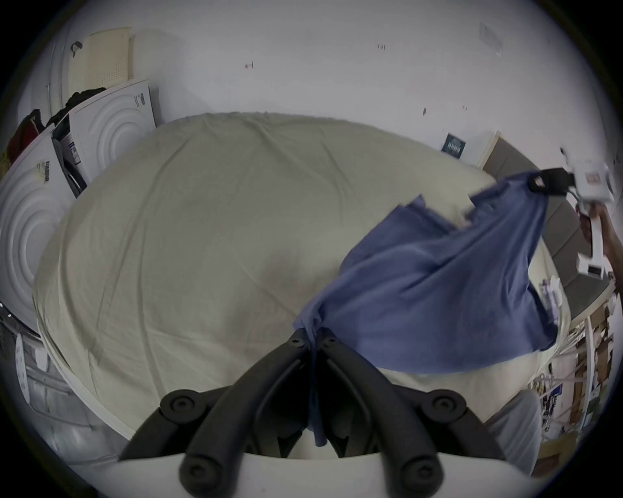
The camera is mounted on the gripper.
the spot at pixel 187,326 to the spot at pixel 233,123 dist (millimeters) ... 771
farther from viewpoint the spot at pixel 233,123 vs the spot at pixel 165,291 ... spot at pixel 233,123
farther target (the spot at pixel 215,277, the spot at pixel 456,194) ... spot at pixel 456,194
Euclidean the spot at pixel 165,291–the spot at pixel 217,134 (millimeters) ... 576
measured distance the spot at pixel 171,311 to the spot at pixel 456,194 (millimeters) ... 797
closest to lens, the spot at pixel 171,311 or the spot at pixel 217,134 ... spot at pixel 171,311
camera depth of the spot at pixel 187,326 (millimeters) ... 168
